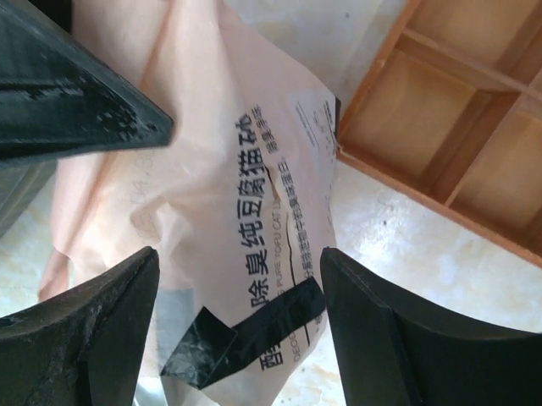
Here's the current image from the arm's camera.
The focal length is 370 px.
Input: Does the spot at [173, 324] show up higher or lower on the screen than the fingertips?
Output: lower
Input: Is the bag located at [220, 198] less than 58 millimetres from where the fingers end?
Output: yes
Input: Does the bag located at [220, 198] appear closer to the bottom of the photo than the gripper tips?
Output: no
